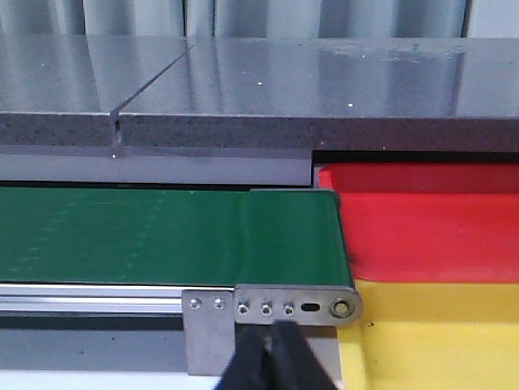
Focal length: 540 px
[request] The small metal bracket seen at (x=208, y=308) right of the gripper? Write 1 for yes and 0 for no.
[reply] 0
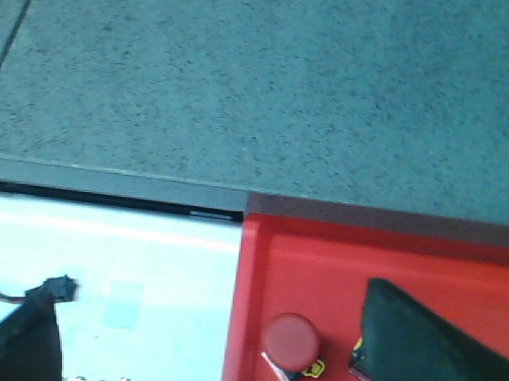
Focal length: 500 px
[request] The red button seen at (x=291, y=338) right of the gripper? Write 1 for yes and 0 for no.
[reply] 1
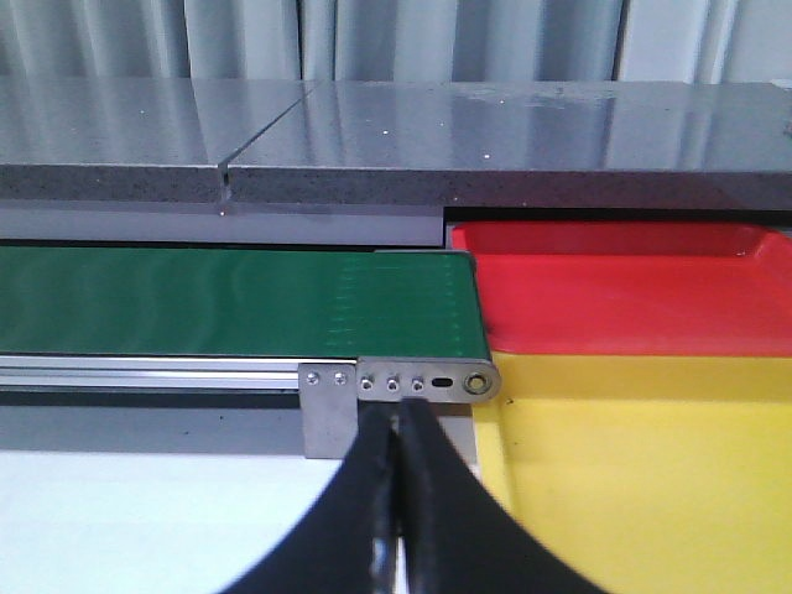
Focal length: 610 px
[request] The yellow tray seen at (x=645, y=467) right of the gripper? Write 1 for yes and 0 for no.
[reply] 1
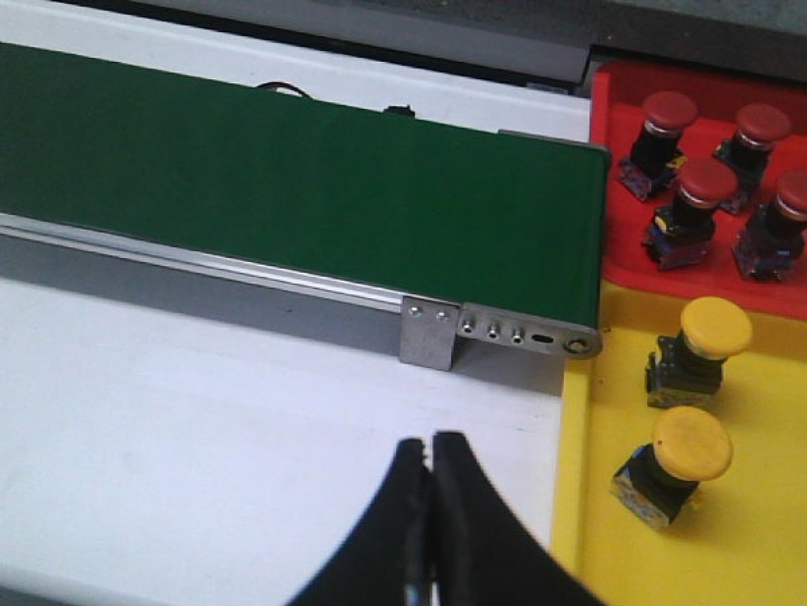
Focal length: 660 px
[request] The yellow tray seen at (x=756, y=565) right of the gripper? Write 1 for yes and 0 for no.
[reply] 1
